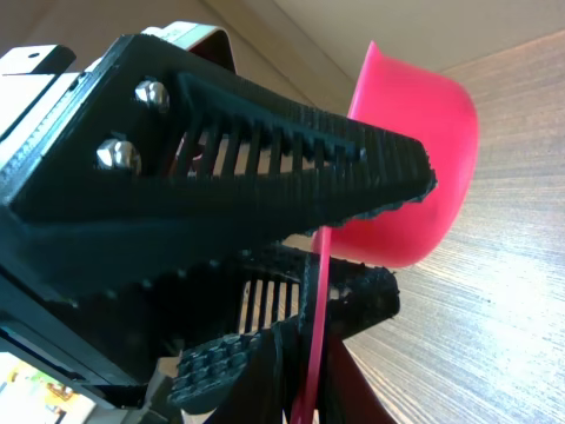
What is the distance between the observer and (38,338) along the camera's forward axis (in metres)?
0.084

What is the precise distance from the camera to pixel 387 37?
0.710 metres

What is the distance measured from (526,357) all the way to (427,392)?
95mm

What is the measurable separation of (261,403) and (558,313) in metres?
0.322

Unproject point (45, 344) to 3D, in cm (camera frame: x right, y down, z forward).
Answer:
(-5.2, 2.9, 8.7)

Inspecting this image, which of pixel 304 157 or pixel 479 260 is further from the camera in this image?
pixel 479 260

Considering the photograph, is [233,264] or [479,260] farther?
[479,260]

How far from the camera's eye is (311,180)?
3.07 inches

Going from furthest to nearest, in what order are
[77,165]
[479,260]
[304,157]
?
[479,260], [304,157], [77,165]

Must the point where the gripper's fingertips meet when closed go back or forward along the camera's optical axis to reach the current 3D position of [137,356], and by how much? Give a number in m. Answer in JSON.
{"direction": "forward", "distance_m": 0.018}

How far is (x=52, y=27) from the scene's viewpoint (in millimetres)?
728

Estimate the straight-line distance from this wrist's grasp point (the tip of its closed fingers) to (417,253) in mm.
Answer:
47

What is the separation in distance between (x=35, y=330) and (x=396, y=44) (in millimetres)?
771

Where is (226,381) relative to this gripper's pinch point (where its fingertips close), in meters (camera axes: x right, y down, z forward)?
(-0.022, 0.017, 0.024)

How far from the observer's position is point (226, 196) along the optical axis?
0.072 metres

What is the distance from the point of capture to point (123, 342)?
106 mm

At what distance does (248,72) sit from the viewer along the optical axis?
848 millimetres

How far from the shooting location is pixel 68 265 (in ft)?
0.213

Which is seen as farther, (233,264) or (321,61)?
(321,61)

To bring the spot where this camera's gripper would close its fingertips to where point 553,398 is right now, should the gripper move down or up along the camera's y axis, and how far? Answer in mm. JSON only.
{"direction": "down", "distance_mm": 99}

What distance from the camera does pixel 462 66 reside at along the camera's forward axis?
64.1 cm

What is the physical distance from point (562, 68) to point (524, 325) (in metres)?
0.334

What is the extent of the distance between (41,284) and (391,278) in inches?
3.96

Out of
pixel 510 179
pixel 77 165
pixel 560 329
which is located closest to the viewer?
pixel 77 165

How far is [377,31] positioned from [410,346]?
1.928 feet

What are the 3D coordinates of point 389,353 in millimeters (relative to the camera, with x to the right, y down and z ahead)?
(116, 154, 406)

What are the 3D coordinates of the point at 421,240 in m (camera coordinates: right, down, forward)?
(0.042, 0.009, 0.112)
